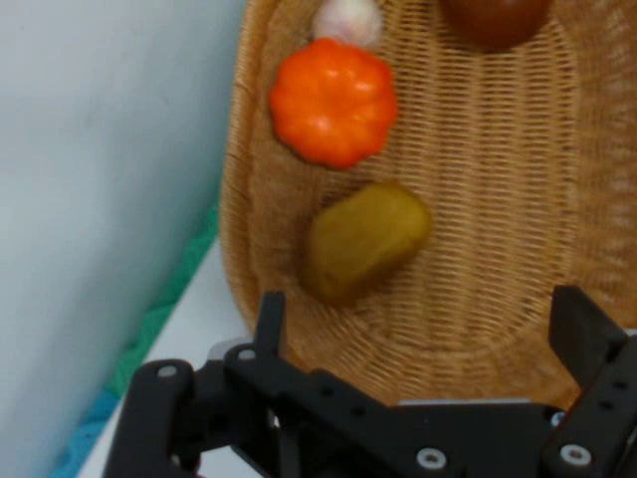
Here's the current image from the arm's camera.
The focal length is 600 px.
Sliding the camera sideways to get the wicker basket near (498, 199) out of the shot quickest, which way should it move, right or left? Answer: left
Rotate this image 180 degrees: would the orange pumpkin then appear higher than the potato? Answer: no
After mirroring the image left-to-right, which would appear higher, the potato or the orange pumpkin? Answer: the orange pumpkin
